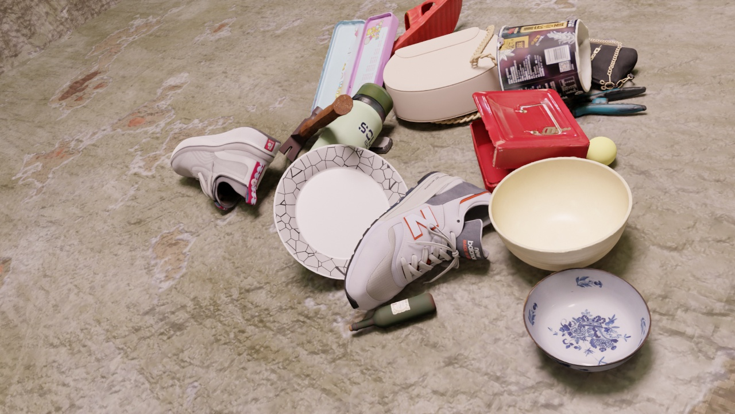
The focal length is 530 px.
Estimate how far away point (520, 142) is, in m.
0.668
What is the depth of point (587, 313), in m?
0.504
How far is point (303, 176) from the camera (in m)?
0.707
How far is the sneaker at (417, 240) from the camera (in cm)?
64.2
